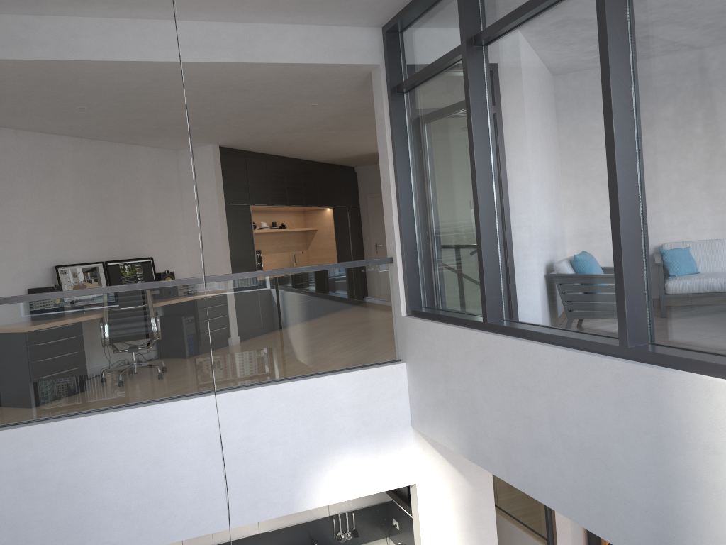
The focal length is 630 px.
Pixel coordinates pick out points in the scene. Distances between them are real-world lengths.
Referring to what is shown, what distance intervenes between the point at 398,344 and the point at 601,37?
10.3 ft

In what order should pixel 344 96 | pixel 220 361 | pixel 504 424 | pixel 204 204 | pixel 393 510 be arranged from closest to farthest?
pixel 504 424
pixel 220 361
pixel 344 96
pixel 393 510
pixel 204 204

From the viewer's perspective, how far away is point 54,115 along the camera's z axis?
5.96m

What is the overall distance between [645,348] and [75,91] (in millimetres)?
4722

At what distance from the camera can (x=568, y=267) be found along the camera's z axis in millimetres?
3497

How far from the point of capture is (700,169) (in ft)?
8.67

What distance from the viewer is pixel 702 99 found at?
2601 mm

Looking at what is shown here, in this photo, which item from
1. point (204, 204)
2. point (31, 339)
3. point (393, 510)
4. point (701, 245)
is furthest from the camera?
point (204, 204)

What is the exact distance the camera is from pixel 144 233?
7948 mm

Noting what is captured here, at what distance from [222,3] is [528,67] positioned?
2.19m

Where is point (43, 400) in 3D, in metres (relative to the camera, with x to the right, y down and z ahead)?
(-2.27, 0.91, 4.46)

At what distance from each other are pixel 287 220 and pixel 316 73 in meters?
5.94

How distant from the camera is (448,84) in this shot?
4524 mm

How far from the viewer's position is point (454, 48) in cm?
427

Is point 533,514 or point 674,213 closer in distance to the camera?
point 674,213

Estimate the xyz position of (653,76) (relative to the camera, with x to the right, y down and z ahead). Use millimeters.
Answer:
(1303, -880, 2822)

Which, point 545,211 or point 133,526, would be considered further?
point 133,526

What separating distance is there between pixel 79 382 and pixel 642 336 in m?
3.75

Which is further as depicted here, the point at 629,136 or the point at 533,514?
the point at 533,514

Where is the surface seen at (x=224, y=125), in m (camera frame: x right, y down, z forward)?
(-1.59, -1.67, 7.19)

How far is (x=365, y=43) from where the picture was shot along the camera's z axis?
5.15m

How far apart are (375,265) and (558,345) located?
7.09ft

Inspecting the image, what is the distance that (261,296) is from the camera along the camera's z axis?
4994 millimetres
